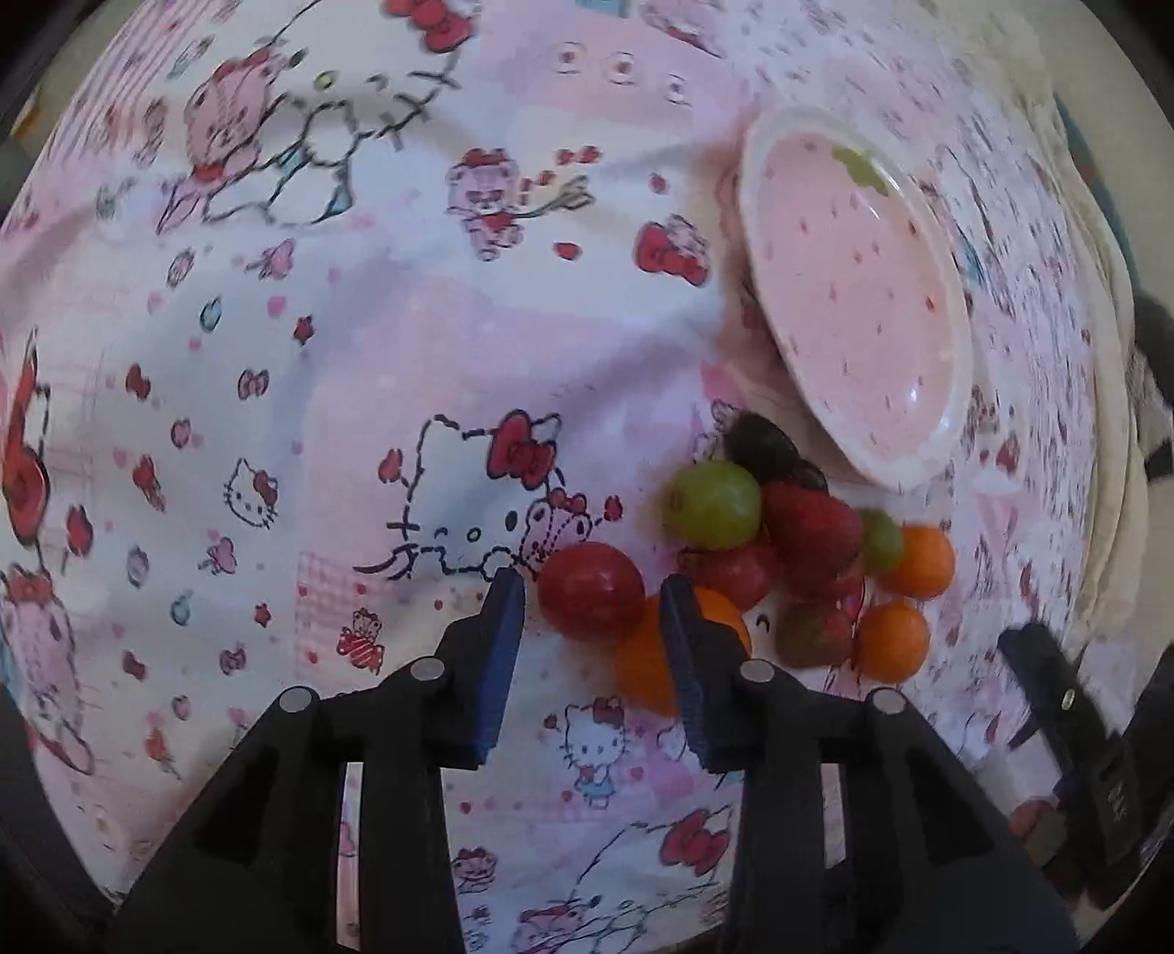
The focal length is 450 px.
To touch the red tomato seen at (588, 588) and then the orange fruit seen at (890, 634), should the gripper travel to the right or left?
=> right
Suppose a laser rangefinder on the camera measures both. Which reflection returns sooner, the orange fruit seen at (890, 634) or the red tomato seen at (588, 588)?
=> the red tomato
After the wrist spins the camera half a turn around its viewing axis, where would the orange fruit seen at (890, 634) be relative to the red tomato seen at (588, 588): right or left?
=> left
